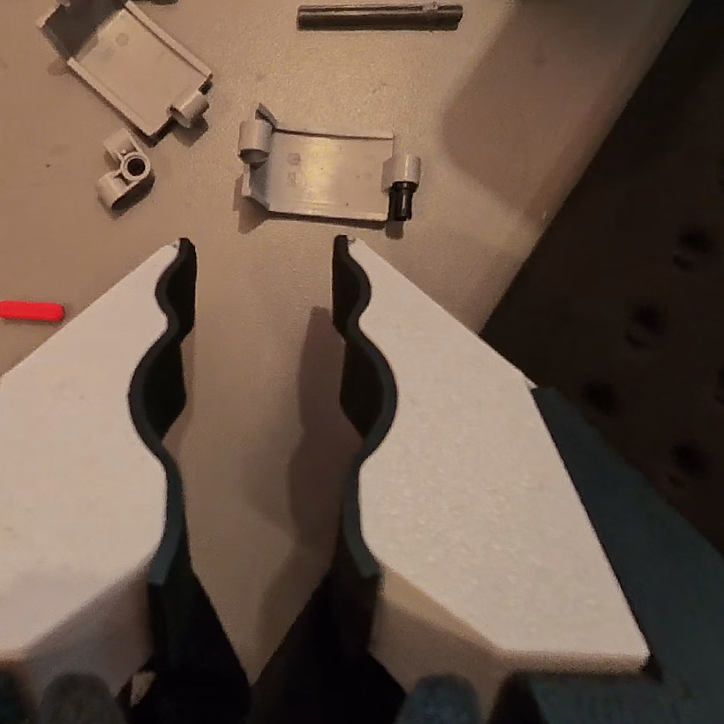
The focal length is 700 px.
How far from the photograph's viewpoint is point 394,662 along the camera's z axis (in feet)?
0.25

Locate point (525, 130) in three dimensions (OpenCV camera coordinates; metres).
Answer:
(0.042, -0.063, 0.190)

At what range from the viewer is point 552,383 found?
166mm

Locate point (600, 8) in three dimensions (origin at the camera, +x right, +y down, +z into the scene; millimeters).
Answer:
(63, -97, 194)

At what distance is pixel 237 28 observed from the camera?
179 mm

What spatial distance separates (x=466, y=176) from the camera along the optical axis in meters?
0.19

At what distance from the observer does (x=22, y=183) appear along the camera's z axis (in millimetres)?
169

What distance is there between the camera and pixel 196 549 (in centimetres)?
17.2

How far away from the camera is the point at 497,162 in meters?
0.19

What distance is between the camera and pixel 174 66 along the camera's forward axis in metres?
0.17

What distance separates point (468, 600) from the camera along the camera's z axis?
0.07 meters
